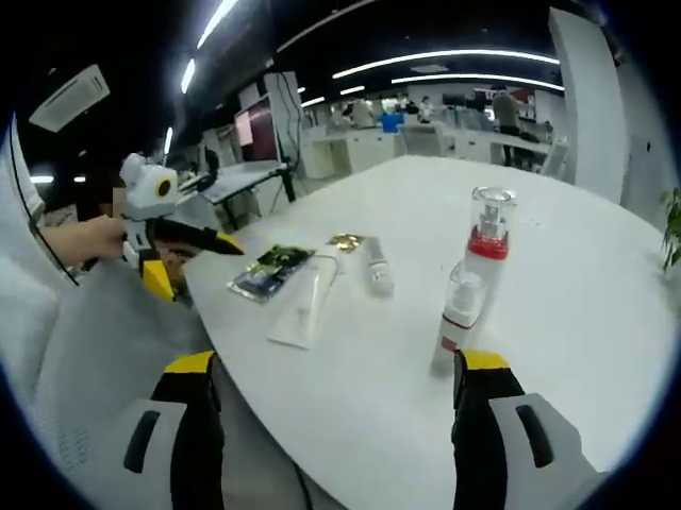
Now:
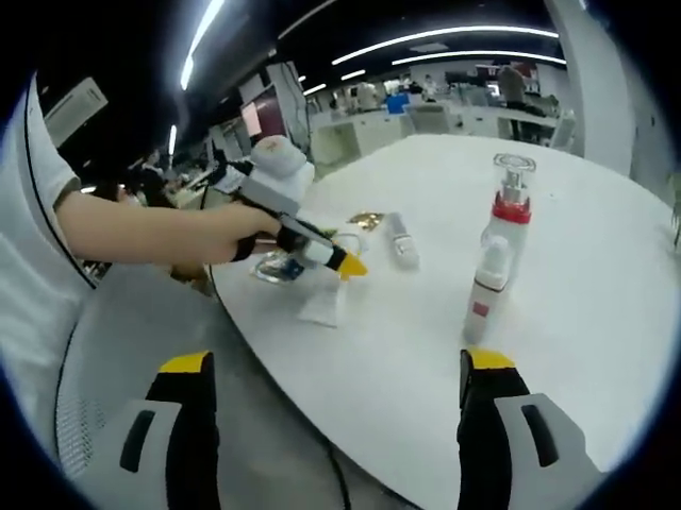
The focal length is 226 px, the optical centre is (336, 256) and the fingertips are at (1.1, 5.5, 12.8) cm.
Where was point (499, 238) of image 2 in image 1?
[471, 275]
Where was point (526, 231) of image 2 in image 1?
[502, 265]
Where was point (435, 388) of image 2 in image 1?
[405, 416]
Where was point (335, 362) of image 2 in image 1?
[304, 384]
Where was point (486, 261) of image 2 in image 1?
[456, 298]
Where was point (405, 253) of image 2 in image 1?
[380, 279]
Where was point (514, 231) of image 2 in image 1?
[489, 266]
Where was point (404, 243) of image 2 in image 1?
[380, 269]
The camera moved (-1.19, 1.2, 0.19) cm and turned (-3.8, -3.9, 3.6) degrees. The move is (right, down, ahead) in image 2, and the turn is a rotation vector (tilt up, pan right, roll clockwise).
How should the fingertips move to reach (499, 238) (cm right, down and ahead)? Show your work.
Same point in image 1: (471, 275)
Lens distortion: too large to triangulate
Estimated depth ≈ 13.6 cm
Right of the camera ≈ 12.1 cm
Down from the camera ≈ -1.3 cm
From the fingertips = (right, down, depth) − fingertips = (12.1, -1.3, 13.6) − (1.1, 5.5, 12.8) = (11.0, -6.8, 0.8) cm
Between the fingers? no
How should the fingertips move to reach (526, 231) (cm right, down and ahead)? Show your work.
Same point in image 1: (502, 265)
Lens distortion: too large to triangulate
Estimated depth ≈ 14.0 cm
Right of the camera ≈ 16.0 cm
Down from the camera ≈ -2.1 cm
From the fingertips = (right, down, depth) − fingertips = (16.0, -2.1, 14.0) − (1.1, 5.5, 12.8) = (14.9, -7.6, 1.2) cm
Between the fingers? no
